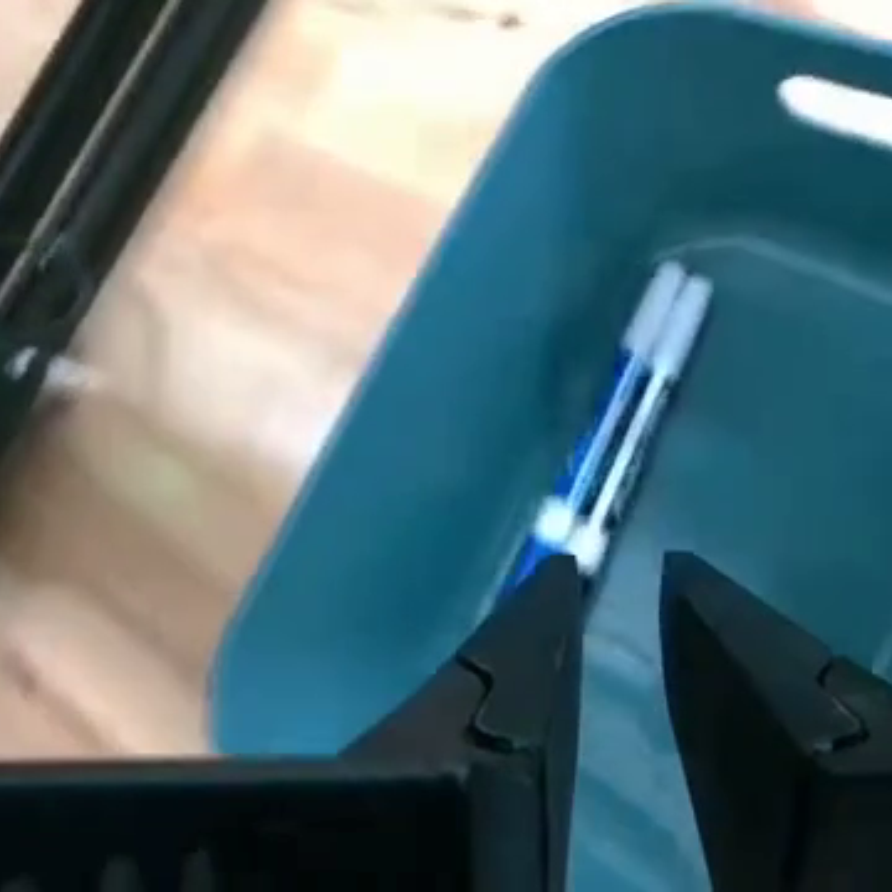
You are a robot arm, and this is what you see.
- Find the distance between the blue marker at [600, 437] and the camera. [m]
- It's about 0.230 m away.
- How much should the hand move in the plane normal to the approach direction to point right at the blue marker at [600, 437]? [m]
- You'd move 0.006 m right and 0.022 m down.
